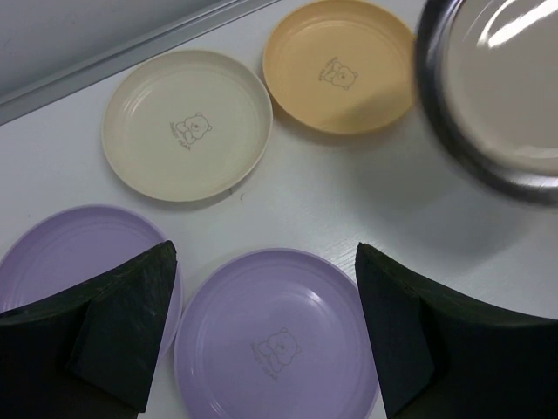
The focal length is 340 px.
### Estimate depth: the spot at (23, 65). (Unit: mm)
approx. 439 millimetres

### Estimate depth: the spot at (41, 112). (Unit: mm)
approx. 425 millimetres

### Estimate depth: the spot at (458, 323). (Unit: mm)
approx. 65 millimetres

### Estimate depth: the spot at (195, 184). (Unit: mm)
approx. 391 millimetres

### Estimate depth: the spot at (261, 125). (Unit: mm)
approx. 408 millimetres

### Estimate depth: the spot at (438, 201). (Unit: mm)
approx. 391 millimetres

